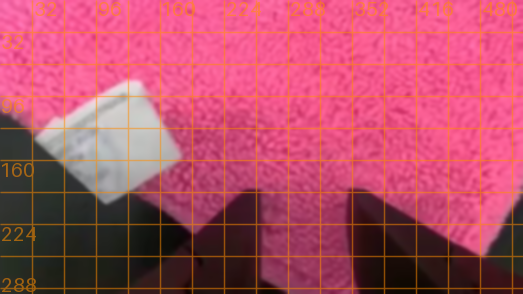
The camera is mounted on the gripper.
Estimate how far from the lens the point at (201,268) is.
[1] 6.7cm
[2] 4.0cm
1
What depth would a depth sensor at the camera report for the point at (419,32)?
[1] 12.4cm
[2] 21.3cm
1
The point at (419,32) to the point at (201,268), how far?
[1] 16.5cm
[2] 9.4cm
2
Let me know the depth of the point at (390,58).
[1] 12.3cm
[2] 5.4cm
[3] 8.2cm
1
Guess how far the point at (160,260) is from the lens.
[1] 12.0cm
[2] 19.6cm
1
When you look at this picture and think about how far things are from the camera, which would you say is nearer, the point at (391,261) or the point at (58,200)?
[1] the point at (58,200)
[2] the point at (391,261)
2
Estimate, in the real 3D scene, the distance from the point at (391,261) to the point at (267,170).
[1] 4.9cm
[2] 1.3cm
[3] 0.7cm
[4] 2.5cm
1
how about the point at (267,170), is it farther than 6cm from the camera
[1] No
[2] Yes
2
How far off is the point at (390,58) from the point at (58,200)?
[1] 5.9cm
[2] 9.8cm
2
